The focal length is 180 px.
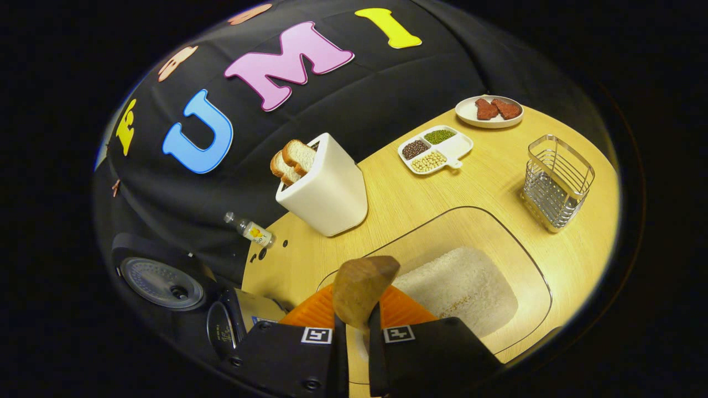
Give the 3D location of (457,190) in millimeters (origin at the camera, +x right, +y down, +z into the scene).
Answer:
(193, -28, 296)

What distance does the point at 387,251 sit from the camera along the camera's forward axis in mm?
305

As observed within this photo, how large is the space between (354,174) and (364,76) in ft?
1.398

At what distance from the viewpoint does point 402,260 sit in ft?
0.889

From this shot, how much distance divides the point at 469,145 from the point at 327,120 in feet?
1.486

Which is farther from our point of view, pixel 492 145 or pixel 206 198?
pixel 206 198

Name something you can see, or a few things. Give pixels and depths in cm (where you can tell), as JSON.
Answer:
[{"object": "divided dish", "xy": [434, 149], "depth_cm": 37.9}, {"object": "wooden spoon", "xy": [362, 287], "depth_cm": 8.5}, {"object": "toaster", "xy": [326, 188], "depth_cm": 30.9}, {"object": "chopstick holder", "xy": [558, 182]}, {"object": "plate", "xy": [489, 110], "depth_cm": 31.6}, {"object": "glass tray", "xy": [528, 262]}]

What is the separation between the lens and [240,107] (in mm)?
429

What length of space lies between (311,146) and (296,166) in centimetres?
12.8

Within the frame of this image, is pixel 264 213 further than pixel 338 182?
Yes

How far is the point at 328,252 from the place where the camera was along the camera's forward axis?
0.409m

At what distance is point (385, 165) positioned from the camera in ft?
1.608

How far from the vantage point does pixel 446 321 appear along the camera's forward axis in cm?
6.4

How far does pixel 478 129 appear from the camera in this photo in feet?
1.107

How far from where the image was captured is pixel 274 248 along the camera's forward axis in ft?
1.880

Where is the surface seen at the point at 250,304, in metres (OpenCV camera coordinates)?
(-0.191, 0.210, 0.230)

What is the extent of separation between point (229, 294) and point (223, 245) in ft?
2.334

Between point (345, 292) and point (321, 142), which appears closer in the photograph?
point (345, 292)
